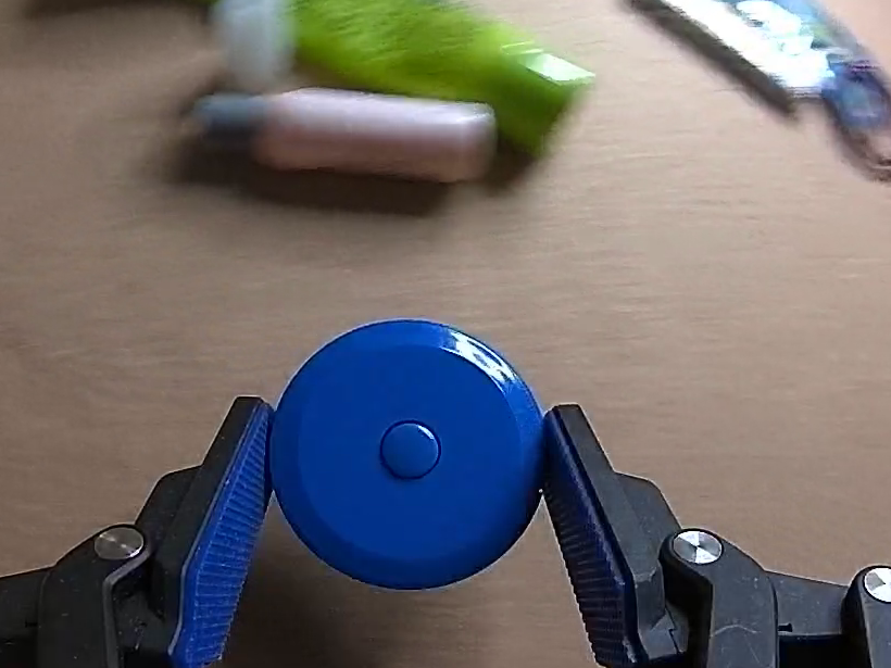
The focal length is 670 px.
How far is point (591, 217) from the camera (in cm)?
18.7
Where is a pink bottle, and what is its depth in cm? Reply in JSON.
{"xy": [310, 128], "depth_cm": 16.6}
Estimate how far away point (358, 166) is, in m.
0.172
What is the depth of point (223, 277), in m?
0.161
